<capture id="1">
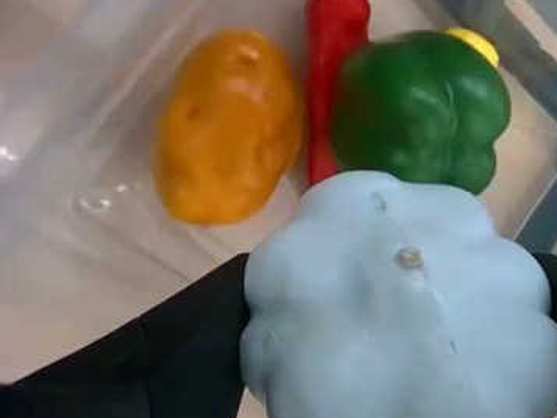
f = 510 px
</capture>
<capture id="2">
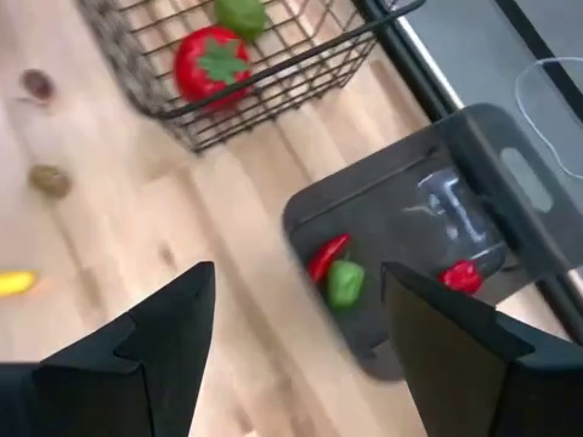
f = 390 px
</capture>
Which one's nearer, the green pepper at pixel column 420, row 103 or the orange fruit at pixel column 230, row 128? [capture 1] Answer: The green pepper is closer.
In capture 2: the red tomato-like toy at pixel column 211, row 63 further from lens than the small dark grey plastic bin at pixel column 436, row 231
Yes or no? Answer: No
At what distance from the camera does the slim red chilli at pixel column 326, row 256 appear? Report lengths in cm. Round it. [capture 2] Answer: Maybe 33 centimetres.
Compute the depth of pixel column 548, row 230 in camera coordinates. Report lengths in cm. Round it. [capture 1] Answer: Roughly 34 centimetres from the viewpoint.
